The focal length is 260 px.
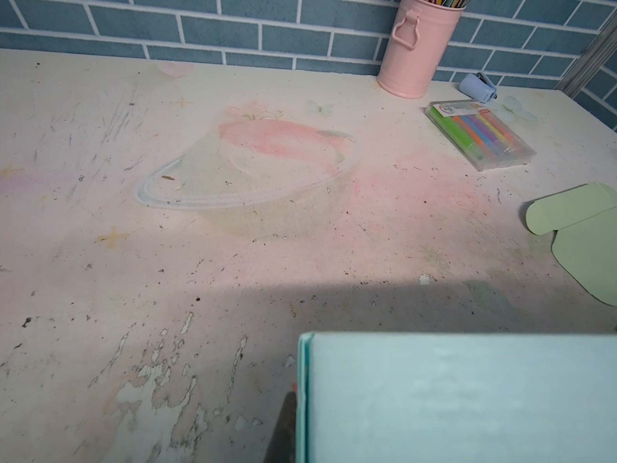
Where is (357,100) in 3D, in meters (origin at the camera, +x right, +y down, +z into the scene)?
(0.081, -0.200, 0.449)

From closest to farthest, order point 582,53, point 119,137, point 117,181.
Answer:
point 117,181 < point 119,137 < point 582,53

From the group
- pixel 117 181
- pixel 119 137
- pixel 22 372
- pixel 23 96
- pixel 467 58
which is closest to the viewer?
pixel 22 372

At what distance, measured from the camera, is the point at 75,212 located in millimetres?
241

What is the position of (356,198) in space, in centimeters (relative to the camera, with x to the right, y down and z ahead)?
(5.6, -3.3, 30.6)

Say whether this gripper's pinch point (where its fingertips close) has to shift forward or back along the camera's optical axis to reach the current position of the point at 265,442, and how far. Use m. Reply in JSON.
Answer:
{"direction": "forward", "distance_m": 0.067}

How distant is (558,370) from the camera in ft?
0.22

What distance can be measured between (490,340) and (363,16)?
1.822ft

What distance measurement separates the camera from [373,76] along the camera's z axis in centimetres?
51.3

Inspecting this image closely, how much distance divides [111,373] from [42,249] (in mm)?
126

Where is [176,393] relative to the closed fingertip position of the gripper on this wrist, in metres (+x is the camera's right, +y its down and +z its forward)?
(-0.087, 0.043, 0.076)

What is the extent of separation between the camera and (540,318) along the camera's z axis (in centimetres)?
24.3

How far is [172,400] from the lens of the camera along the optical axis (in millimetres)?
164

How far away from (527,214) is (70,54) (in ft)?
2.19

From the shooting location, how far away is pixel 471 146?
0.38 m

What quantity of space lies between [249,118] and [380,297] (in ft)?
0.94

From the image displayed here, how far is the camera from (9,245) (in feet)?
0.70

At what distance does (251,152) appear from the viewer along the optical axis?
0.33m

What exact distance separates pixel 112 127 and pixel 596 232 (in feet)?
2.00

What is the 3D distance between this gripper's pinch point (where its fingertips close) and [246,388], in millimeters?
104

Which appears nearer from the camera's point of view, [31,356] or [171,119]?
[31,356]

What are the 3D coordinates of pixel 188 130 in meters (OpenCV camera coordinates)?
(-0.152, -0.118, 0.338)

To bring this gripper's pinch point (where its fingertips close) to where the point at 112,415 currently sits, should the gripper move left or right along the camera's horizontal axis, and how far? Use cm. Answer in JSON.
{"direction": "left", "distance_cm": 12.3}

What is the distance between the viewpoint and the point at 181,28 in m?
0.45

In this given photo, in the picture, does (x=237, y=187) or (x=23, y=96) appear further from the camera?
(x=23, y=96)

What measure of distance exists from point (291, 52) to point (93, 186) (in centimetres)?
39.6

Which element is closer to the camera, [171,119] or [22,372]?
[22,372]
